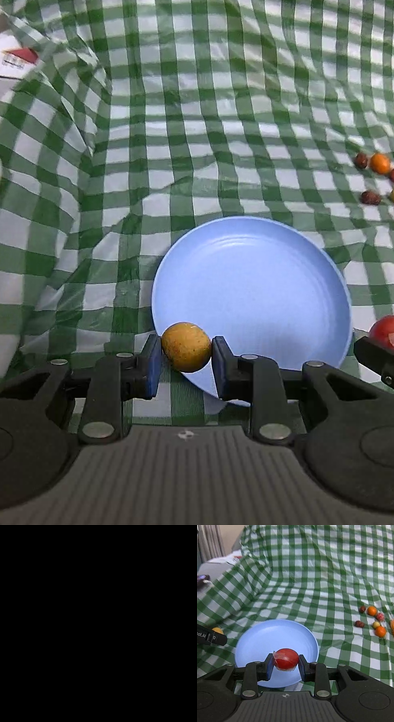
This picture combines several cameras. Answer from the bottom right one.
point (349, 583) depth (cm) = 50.2
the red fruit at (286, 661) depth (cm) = 12.5
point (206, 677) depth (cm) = 6.2
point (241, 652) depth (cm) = 28.4
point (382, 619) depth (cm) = 36.8
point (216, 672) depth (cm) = 7.0
